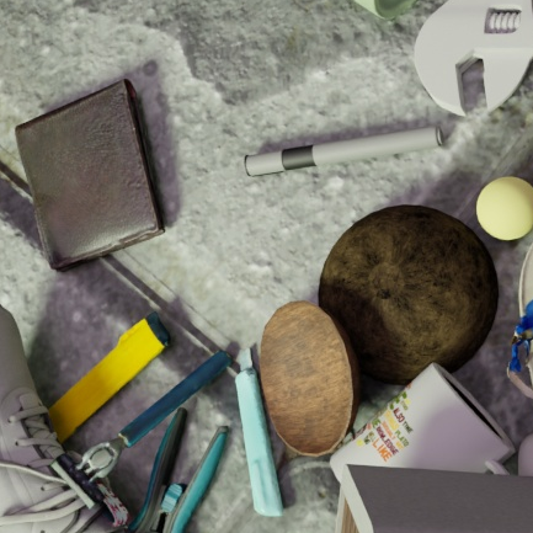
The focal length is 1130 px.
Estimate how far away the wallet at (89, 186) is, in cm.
84.0
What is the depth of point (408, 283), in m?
0.707
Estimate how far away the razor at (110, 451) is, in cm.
76.4
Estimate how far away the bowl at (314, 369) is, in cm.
74.2
